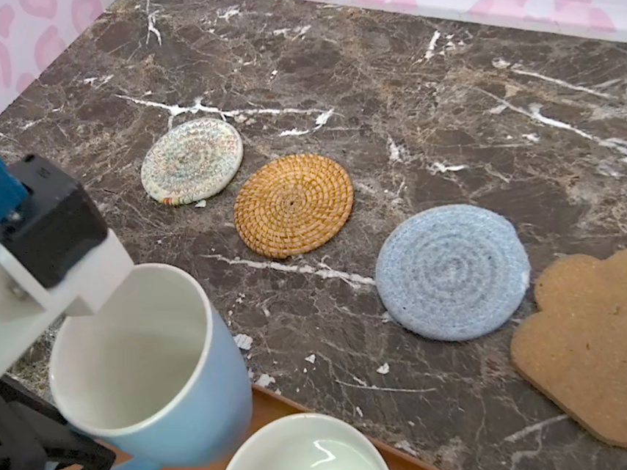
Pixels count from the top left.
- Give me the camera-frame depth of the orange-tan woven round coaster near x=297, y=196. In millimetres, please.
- 432 millimetres
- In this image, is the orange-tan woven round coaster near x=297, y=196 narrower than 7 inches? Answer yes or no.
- Yes
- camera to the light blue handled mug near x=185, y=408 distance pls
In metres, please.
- 0.217 metres
